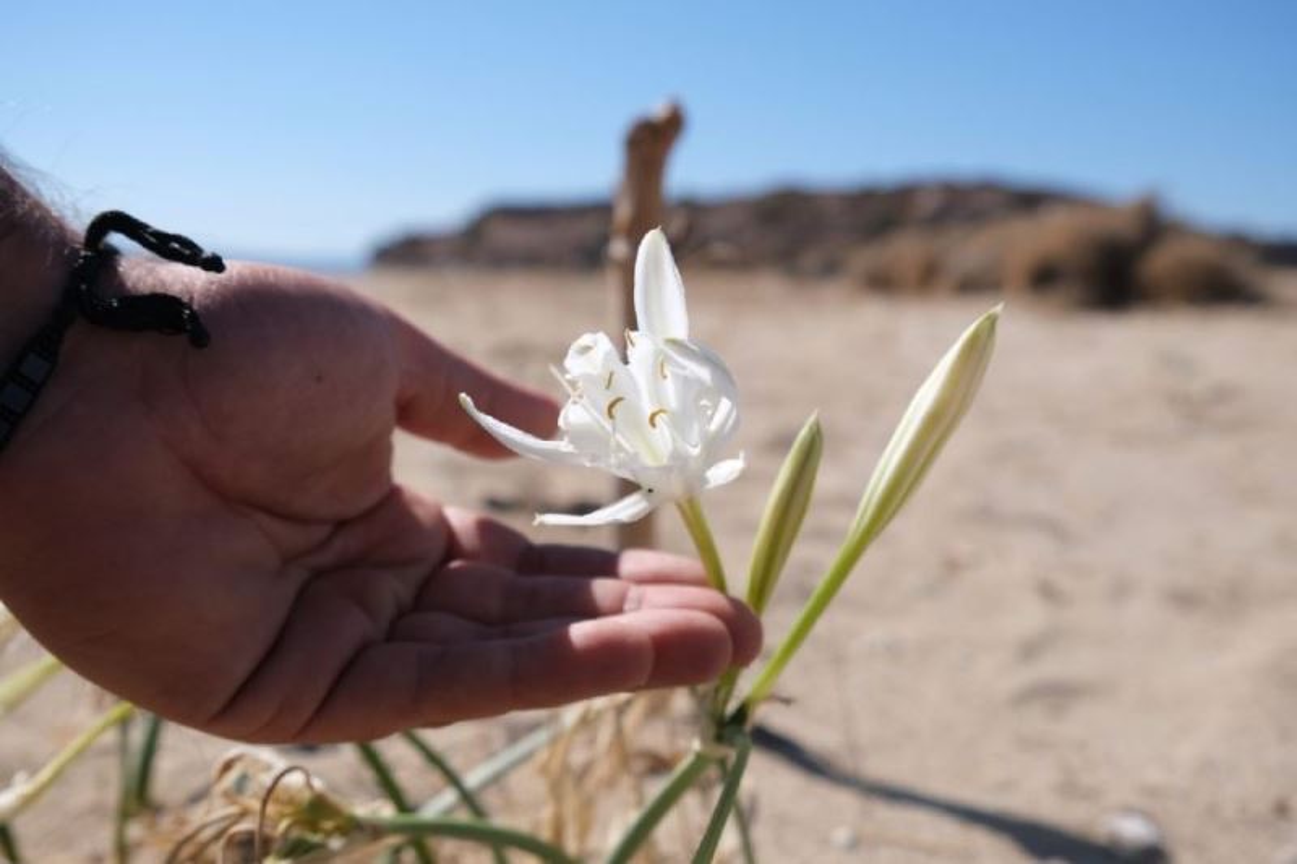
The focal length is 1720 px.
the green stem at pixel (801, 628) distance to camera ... 39.9 centimetres.
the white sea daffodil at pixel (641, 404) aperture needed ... 6.6 centimetres.
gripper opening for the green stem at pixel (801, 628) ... 0.4 centimetres.
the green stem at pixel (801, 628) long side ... 5.0 centimetres.
